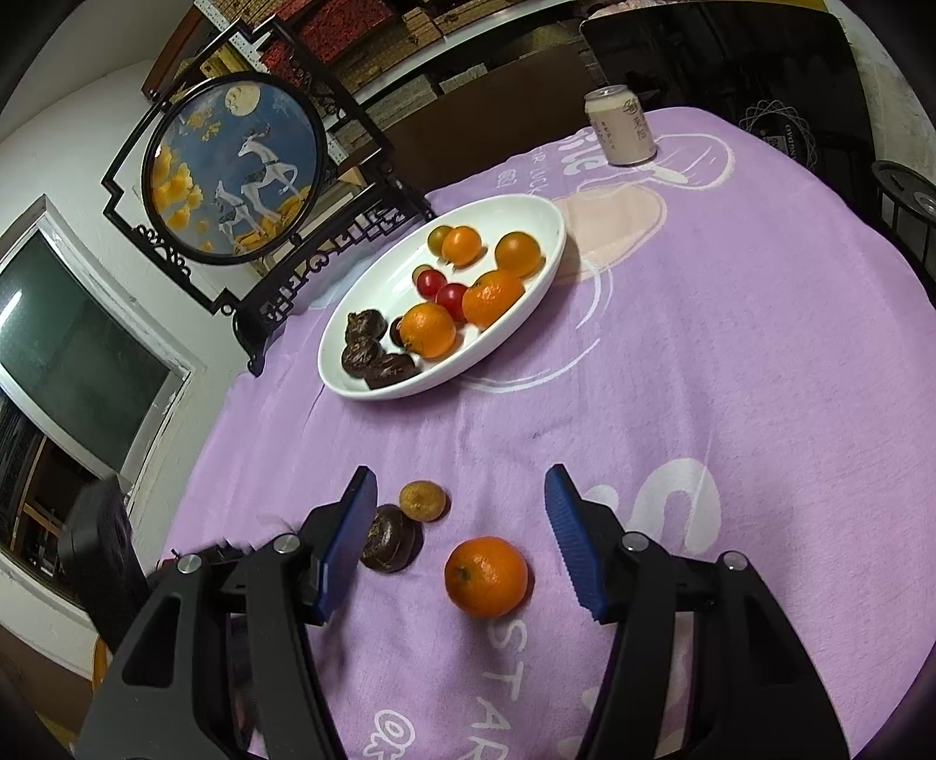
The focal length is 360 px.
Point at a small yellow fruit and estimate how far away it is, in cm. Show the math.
Position in the image: (422, 501)
Edges: (401, 490), (446, 512)
Span in pixels = √((446 - 401)² + (512 - 490)²) = 50 px
Actual span ≈ 2.8 cm
Depth = focal length · actual span / span in pixels = 360 · 2.8 / 50 = 20.2 cm
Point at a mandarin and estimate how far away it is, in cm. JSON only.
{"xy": [485, 577], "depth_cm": 13.4}
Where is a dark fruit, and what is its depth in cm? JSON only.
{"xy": [388, 537], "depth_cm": 18.0}
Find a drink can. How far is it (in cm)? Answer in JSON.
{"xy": [619, 125], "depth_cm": 28.4}
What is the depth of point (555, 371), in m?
0.215
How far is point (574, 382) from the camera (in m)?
0.202
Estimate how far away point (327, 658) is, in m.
0.166
